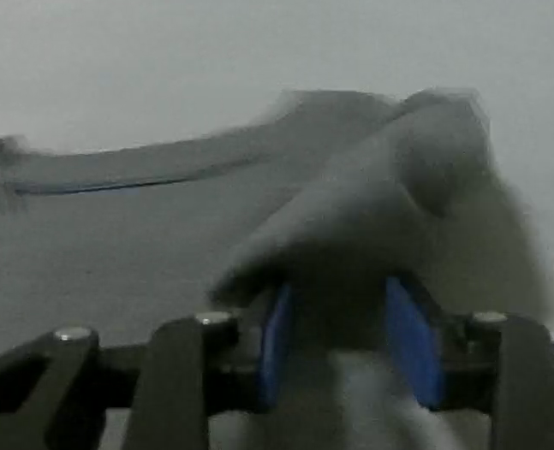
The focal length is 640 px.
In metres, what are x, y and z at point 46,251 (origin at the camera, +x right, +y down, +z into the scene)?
(-0.105, 0.014, 0.278)

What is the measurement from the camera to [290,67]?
33.8cm

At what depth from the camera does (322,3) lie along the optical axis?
1.261ft

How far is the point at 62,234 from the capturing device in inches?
11.18

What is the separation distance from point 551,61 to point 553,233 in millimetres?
114

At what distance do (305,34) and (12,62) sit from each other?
0.818ft

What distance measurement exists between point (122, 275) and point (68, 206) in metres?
0.064

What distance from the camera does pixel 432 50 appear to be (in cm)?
31.4

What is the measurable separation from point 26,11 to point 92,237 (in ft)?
1.211

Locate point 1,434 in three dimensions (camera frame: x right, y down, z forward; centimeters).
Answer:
(-3.2, 2.5, 6.6)

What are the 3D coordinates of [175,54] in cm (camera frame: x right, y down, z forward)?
(-6.5, -10.6, 38.9)

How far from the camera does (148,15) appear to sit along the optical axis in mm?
447

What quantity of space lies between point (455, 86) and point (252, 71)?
0.386 feet

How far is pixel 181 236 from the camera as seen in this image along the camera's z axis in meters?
0.260

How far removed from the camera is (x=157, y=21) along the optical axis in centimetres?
43.5

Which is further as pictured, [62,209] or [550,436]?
[62,209]

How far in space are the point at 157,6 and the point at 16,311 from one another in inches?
11.35

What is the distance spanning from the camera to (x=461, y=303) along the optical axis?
20.3 centimetres

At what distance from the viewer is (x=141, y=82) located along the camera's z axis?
1.225 ft
